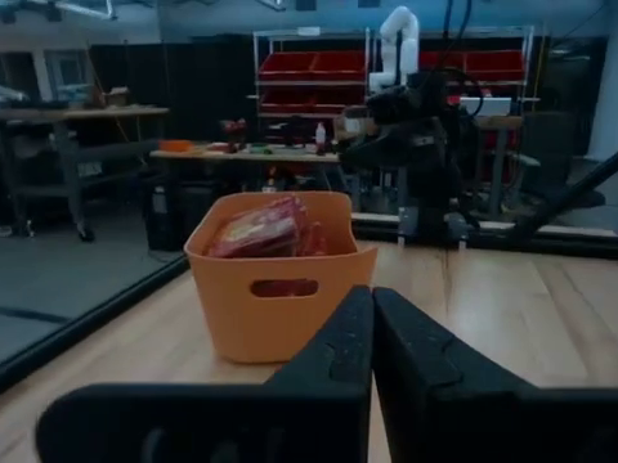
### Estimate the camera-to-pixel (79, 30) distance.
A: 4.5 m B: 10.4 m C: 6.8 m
A

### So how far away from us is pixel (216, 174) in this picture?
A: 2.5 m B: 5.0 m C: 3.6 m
C

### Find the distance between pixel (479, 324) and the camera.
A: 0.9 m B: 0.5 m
B

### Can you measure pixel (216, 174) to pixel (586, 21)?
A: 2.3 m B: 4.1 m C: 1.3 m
B

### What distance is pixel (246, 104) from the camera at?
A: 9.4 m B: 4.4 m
B

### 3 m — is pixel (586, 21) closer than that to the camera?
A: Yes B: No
B

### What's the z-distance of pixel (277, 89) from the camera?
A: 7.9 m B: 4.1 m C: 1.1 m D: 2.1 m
B

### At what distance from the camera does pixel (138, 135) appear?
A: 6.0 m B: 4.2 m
B

